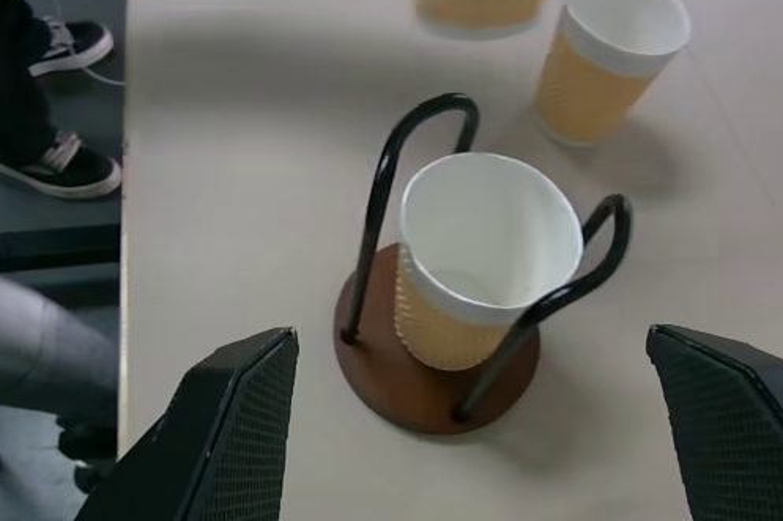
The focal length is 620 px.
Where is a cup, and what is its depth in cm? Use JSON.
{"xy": [624, 25], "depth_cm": 36.2}
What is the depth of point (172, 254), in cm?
30.8
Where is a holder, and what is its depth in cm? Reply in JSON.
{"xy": [421, 399], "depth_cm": 29.0}
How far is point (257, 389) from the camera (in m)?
0.08
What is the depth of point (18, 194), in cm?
111.4
